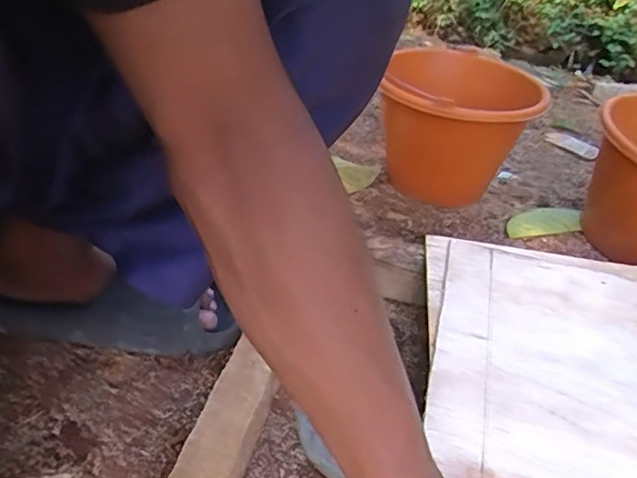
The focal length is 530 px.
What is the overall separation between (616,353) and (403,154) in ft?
1.17

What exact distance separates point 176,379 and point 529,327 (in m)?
0.33

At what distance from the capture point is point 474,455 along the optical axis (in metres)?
0.38

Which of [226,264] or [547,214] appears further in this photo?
[547,214]

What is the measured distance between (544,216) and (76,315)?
60.2cm

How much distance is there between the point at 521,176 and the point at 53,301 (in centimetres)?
68.2

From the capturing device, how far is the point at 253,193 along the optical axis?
0.802 feet

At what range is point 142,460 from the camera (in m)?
0.43

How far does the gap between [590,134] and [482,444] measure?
2.571ft

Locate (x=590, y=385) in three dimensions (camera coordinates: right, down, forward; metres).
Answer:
(0.233, 0.126, 0.438)

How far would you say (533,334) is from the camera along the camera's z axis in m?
0.48

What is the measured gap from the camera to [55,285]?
488 mm

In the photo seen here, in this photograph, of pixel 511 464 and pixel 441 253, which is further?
pixel 441 253

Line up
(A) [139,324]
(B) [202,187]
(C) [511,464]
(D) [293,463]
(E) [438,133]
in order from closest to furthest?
(B) [202,187], (C) [511,464], (D) [293,463], (A) [139,324], (E) [438,133]

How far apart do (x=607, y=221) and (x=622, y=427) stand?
0.45 metres

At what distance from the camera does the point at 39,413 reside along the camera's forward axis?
45.1 cm

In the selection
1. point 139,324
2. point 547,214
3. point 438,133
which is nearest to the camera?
point 139,324

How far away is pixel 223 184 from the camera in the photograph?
0.24 meters

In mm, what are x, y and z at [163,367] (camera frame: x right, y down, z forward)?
(-146, 121, 506)

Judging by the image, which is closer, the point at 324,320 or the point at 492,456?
the point at 324,320

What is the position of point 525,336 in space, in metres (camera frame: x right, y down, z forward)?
(0.192, 0.090, 0.477)

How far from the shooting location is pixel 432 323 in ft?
1.62

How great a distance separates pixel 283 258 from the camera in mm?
251
